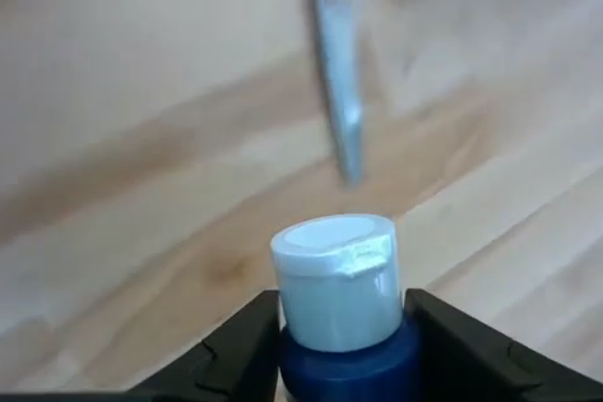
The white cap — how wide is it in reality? Around 2.4 centimeters.
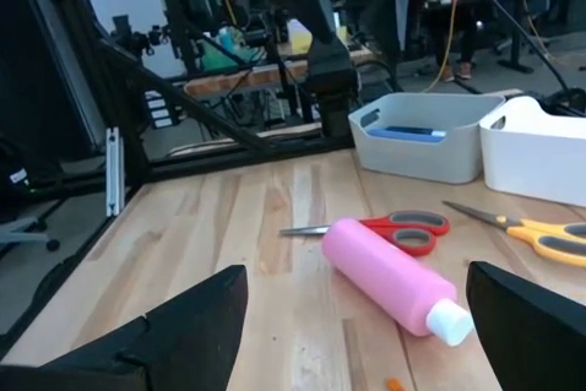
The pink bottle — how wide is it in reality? Around 4.8 centimeters.
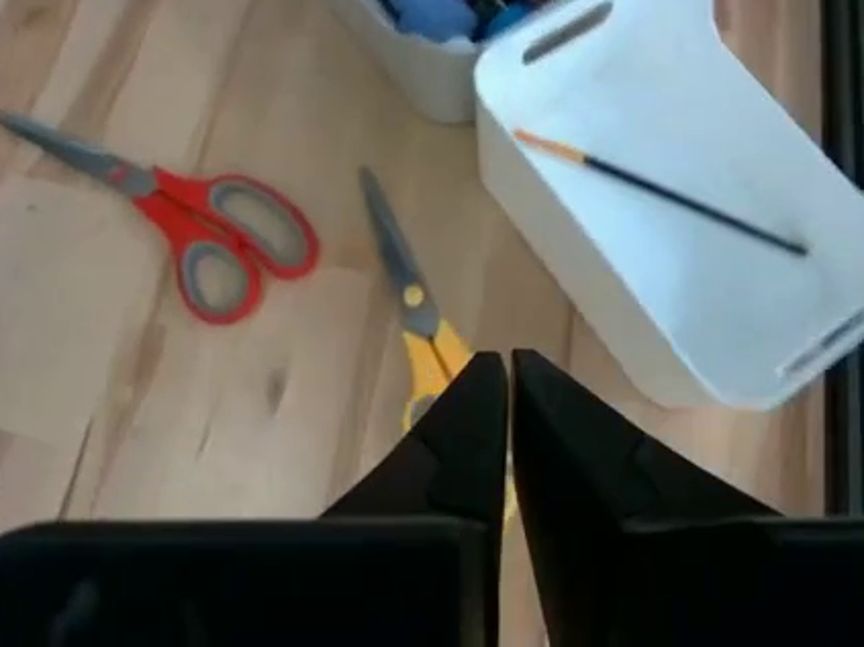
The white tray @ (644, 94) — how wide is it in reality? Around 14.0 centimeters.
